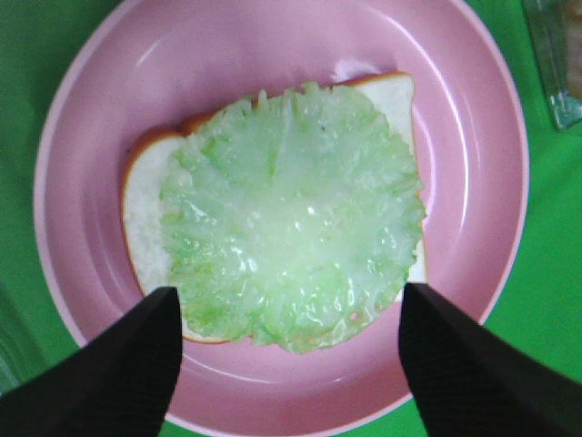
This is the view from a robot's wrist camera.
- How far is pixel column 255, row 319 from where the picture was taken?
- 194 mm
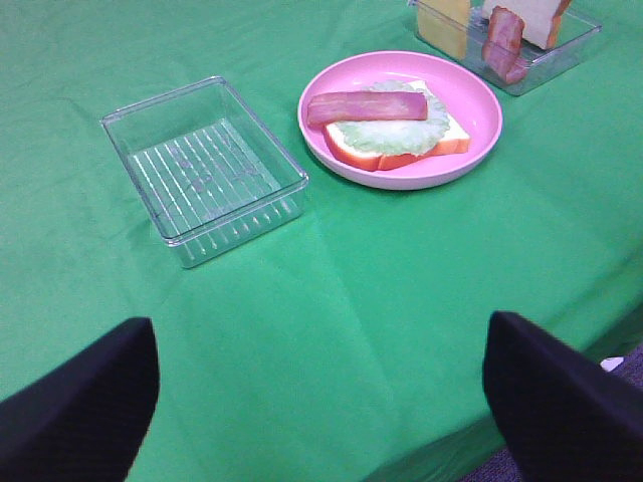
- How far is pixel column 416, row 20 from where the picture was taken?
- 653 mm
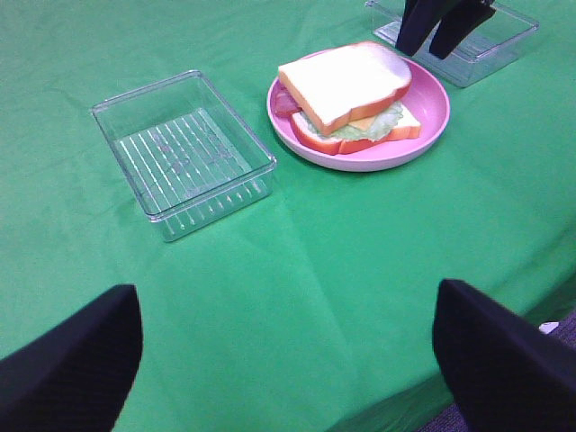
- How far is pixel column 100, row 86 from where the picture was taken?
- 602 mm
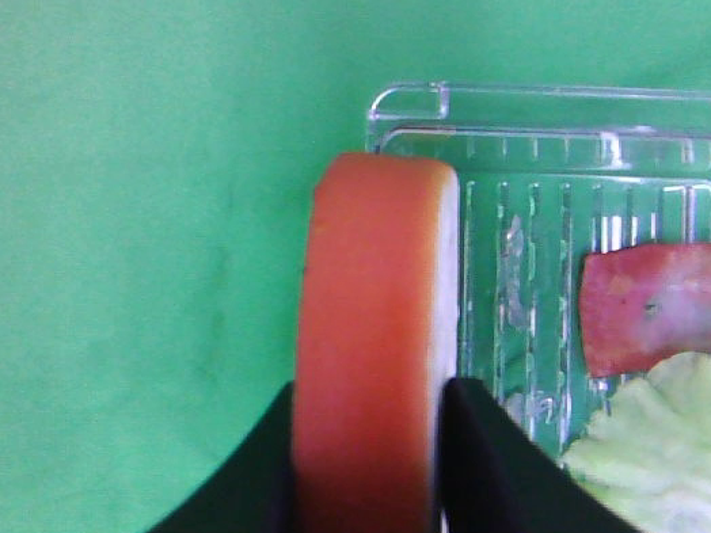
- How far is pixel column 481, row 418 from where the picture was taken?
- 100 mm
